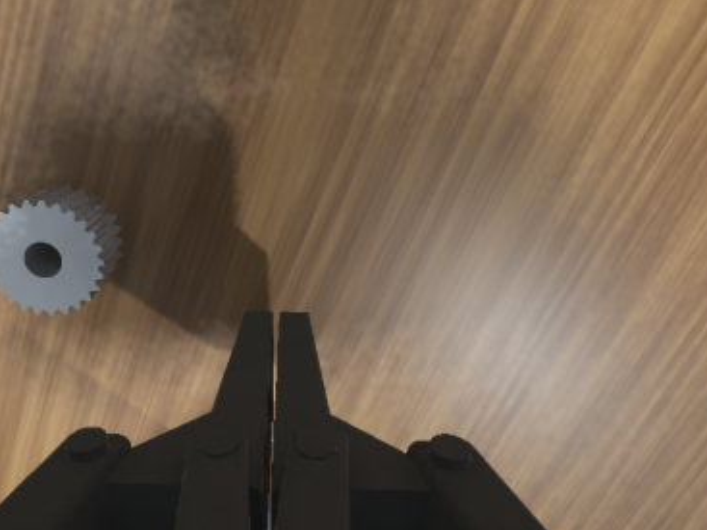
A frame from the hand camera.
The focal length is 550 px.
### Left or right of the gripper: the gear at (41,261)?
Left for the gear at (41,261).

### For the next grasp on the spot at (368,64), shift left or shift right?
My answer: right.

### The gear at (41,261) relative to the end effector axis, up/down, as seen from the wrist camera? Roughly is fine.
A correction of 2 centimeters up.

